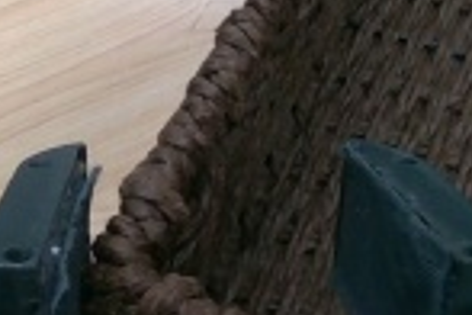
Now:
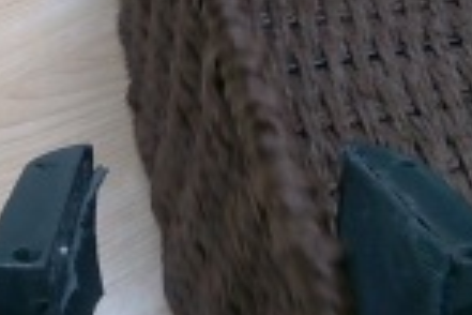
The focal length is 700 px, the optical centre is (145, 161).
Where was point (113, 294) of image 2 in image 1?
out of view
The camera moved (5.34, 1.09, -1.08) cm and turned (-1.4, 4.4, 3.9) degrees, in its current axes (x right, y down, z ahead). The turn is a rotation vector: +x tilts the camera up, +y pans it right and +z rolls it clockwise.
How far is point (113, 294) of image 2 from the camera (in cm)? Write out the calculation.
Match in image 1: out of view, so can't triangulate
Estimated depth ≈ 22.3 cm
